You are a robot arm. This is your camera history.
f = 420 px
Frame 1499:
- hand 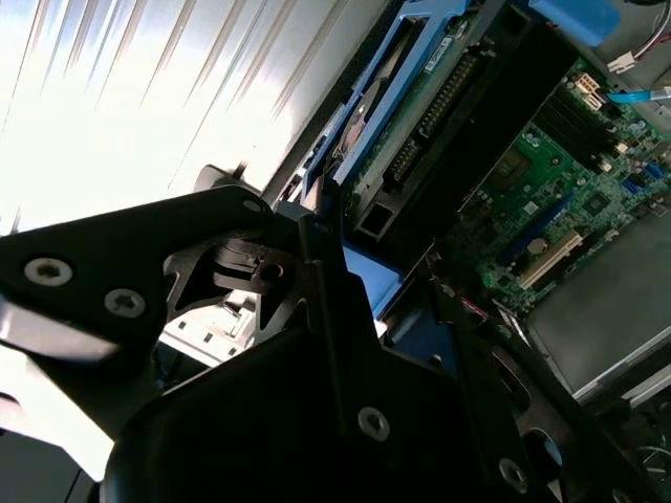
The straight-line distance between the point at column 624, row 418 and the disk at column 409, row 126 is 26.9 in.
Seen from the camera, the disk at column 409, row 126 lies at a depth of 5.0 in.
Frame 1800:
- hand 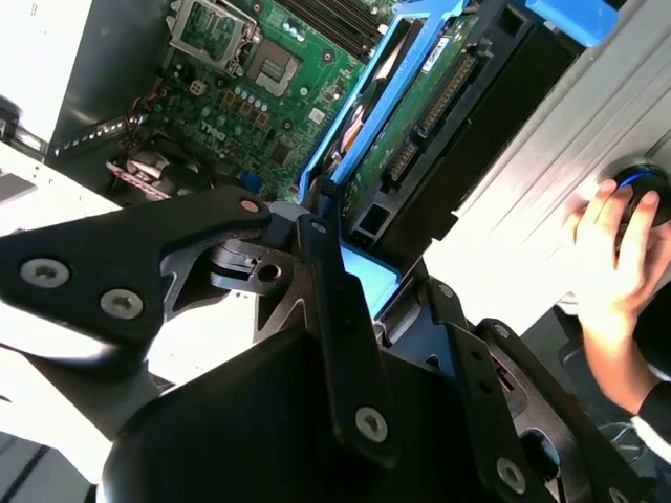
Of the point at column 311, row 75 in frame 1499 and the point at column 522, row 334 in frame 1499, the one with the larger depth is the point at column 522, row 334 in frame 1499.
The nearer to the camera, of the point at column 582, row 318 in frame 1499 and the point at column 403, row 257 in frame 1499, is the point at column 403, row 257 in frame 1499.
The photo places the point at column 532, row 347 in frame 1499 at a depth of 18.5 in.
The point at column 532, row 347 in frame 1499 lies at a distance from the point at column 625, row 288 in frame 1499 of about 4.5 in.
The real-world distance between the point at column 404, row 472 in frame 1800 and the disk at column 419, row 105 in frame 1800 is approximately 3.8 in.
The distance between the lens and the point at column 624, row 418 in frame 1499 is 23.6 in.
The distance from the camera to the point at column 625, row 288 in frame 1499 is 16.4 in.
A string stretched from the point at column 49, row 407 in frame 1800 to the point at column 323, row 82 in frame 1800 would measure 14.8 in.
